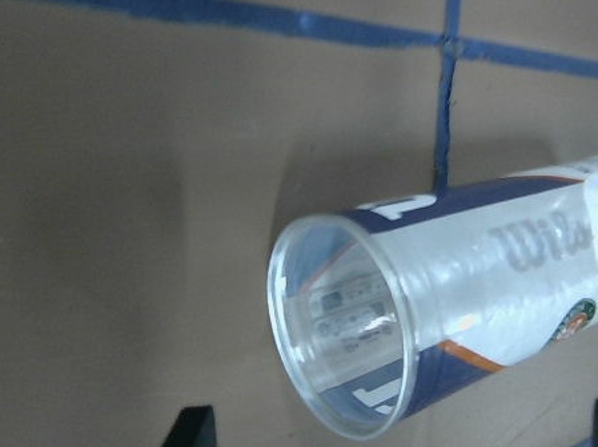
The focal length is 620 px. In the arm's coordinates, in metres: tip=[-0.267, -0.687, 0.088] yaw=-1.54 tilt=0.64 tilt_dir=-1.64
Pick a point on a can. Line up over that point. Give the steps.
Can: pixel (402, 299)
Spot straight below the gripper: (244, 320)
Error right in the image ≈ 0.019 m
Error up in the image ≈ 0.022 m
Image right, in the arm's axes = (cos(yaw), sin(yaw)) = (cos(-1.54), sin(-1.54)) = (0.031, -1.000)
Image up, in the arm's axes = (-sin(yaw), cos(yaw)) = (1.000, 0.031)
Move = error right · image right + error up · image up = 0.019 · (0.031, -1.000) + 0.022 · (1.000, 0.031) = (0.023, -0.018) m
New position = tip + move = (-0.267, -0.687) + (0.023, -0.018) = (-0.244, -0.705) m
Distance to move = √(0.023² + (-0.018)²) = 0.029 m
Lined up before the move (within 0.02 m)? 0.029 ≥ 0.02, so no
